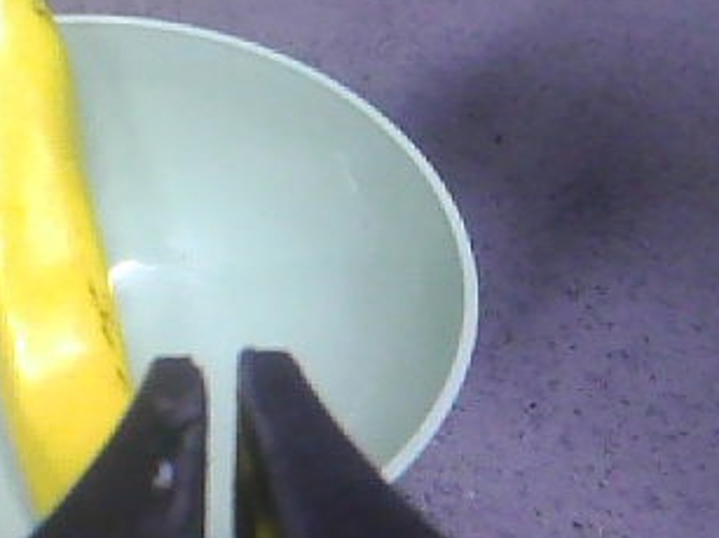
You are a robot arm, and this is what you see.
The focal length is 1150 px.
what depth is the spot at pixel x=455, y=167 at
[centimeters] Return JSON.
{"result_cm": 49.4}
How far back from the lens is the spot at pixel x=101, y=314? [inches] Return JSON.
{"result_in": 13.1}
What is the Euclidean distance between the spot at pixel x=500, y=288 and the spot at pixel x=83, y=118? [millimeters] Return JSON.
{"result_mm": 170}
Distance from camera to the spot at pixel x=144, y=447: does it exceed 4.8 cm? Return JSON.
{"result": true}
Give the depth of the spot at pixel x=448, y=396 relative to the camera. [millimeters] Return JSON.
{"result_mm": 271}
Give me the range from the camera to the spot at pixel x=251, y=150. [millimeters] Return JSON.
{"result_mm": 374}
